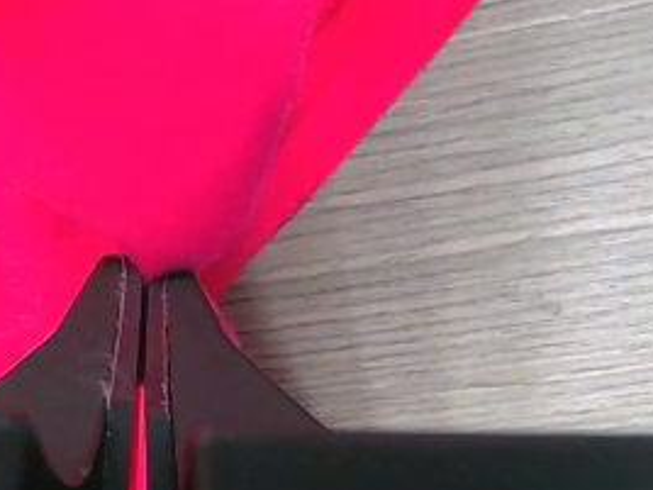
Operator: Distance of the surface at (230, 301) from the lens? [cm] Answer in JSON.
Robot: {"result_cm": 22.1}
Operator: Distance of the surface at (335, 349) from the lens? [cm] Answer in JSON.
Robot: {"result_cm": 22.2}
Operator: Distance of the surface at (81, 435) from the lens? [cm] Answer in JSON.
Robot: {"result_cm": 7.9}
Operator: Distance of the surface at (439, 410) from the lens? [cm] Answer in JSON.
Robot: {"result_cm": 22.3}
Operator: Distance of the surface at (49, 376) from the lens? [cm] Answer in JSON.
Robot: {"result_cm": 9.4}
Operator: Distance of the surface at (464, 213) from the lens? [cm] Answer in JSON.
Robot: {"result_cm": 21.5}
